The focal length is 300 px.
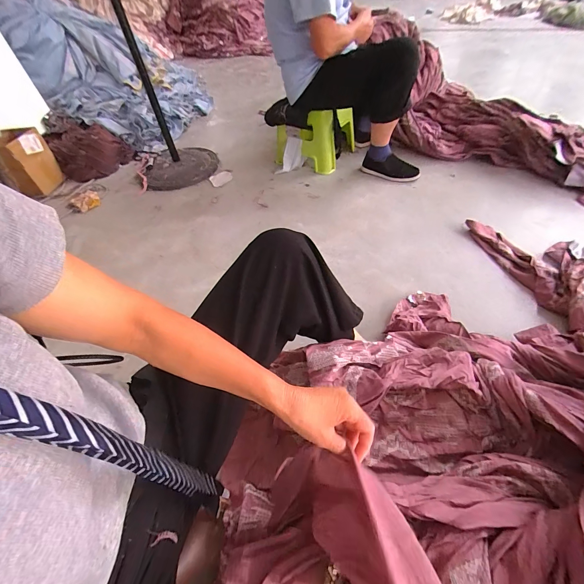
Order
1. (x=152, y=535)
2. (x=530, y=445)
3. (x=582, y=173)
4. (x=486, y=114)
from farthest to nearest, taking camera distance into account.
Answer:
(x=486, y=114), (x=582, y=173), (x=530, y=445), (x=152, y=535)

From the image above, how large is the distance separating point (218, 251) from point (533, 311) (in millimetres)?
977

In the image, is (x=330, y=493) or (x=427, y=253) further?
(x=427, y=253)

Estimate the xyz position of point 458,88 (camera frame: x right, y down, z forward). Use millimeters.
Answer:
(866, -1059, 1547)

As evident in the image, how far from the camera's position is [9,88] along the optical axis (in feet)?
4.819

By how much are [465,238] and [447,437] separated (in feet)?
2.413

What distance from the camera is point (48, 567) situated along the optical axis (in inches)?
7.21

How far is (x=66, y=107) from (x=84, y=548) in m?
2.143

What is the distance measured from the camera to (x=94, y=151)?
1.486 m

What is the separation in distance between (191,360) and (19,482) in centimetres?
17.8

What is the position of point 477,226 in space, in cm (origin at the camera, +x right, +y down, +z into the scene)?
(63.0, -22.1, 100.9)

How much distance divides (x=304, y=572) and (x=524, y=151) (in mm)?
1543

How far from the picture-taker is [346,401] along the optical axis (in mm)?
340

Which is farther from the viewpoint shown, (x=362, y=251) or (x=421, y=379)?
(x=362, y=251)

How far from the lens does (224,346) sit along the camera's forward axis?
35.2 centimetres

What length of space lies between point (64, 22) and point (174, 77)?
567 mm

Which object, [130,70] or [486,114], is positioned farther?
[130,70]

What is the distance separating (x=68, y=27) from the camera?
1601 mm

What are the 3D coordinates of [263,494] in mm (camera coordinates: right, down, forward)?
(-53, 379, 556)

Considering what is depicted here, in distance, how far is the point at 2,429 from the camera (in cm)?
15.2

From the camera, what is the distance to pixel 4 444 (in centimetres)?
15.8

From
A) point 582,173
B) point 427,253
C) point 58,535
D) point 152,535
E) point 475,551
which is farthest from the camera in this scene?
point 582,173

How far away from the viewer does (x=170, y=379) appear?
1.313 feet
